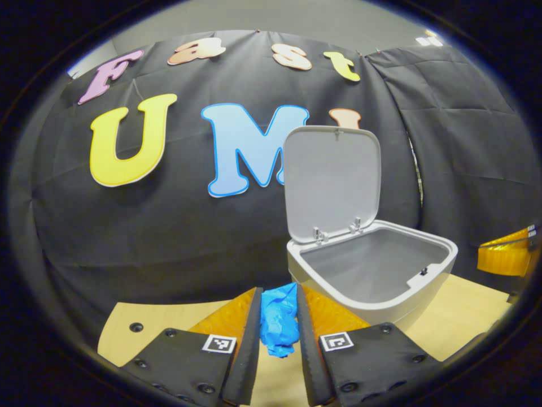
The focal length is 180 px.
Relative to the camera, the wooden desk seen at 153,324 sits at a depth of 0.353 m.
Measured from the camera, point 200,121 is 0.485 m away.
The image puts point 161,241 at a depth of 0.472 m.
